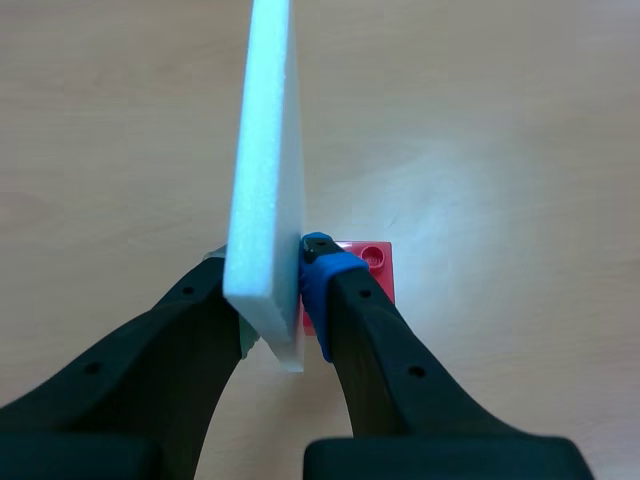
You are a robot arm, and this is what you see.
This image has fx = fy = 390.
1. is the spot at pixel (x=88, y=83) nearer to camera compared to the spot at pixel (x=378, y=171)
No
2. Looking at this photo, what's the depth of the card at (x=265, y=200) (centimetres)? Reply in plain English.
As far as I can tell, the card at (x=265, y=200) is 7.1 cm from the camera.
3. From the camera, how far is the spot at pixel (x=524, y=379) (centimetres)? Reply in plain English.
The spot at pixel (x=524, y=379) has a depth from the camera of 17.4 cm.
4. I want to know how far the card at (x=265, y=200) is from the spot at pixel (x=536, y=352). Give it in centimetres. Reply in plain English.
A string stretched from the card at (x=265, y=200) to the spot at pixel (x=536, y=352) would measure 16.4 cm.
5. What's the z-distance of the spot at pixel (x=317, y=416) from the camera (centimetres)? Reply in plain English.
The range from the camera to the spot at pixel (x=317, y=416) is 17.1 cm.
6. What's the distance from my viewpoint to the spot at pixel (x=169, y=134) (centimetres)? Reply in plain English.
In camera coordinates, the spot at pixel (x=169, y=134) has a depth of 24.8 cm.
